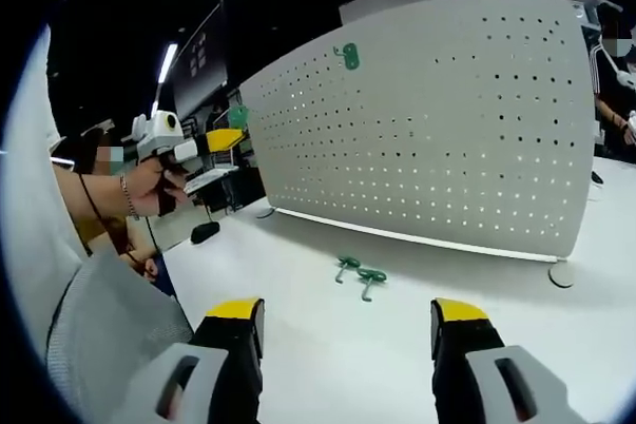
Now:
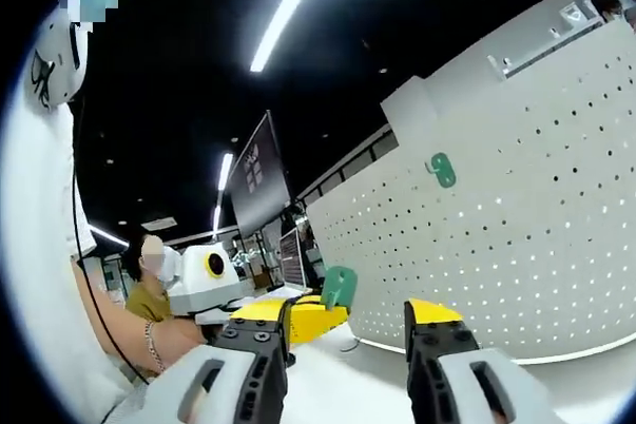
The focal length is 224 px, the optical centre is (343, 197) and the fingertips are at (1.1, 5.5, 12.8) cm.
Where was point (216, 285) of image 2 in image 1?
[172, 134]
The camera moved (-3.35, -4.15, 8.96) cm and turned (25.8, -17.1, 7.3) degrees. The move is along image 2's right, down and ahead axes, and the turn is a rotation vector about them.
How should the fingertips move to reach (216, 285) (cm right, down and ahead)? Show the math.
In image 1: (172, 134)
Lens distortion: too large to triangulate
Estimated depth ≈ 17.9 cm
Right of the camera ≈ -12.2 cm
Down from the camera ≈ 8.5 cm
From the fingertips = (right, down, depth) - fingertips = (-12.2, 8.5, 17.9) - (1.1, 5.5, 12.8) = (-13.3, 3.0, 5.1) cm
Between the fingers? no
